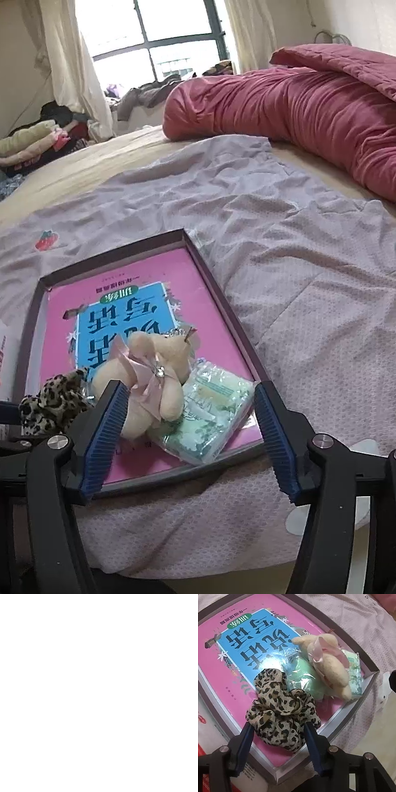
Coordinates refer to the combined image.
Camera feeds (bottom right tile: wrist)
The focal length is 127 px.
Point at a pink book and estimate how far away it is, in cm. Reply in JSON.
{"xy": [215, 669], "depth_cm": 17.6}
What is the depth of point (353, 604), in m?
0.22
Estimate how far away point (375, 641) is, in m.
0.20
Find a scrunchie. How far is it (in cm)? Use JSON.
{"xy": [281, 710], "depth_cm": 9.9}
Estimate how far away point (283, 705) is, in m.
0.10
